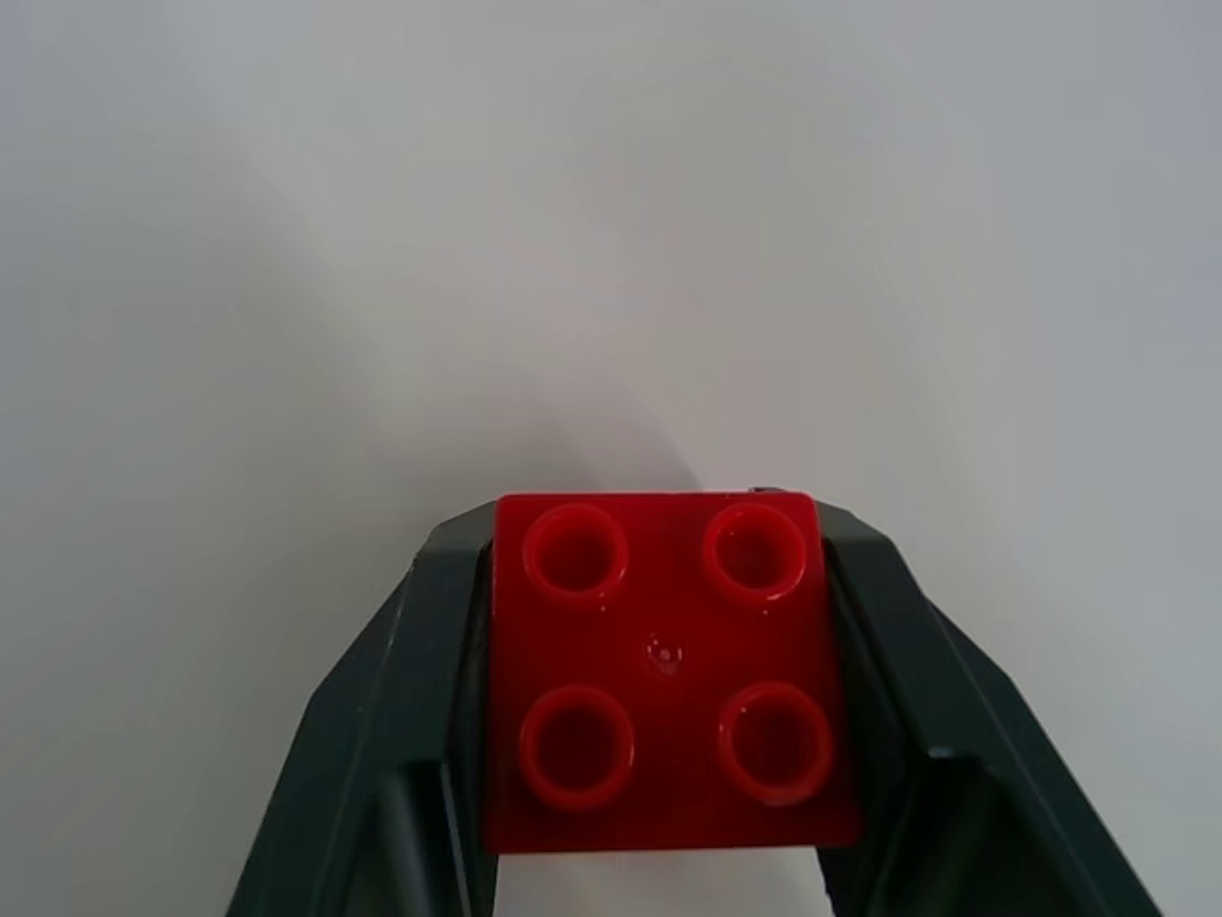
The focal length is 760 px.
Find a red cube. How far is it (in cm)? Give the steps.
Pixel: (669, 702)
Opposite edges: (665, 495), (673, 847)
Size in pixels = √((673 - 665)² + (847 - 495)²) = 352 px
Actual size ≈ 3.1 cm
Depth = focal length × actual size / size in pixels = 760 × 3.1 / 352 = 6.7 cm
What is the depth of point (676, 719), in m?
0.067
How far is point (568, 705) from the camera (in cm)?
6.4
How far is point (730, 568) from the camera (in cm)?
7.2
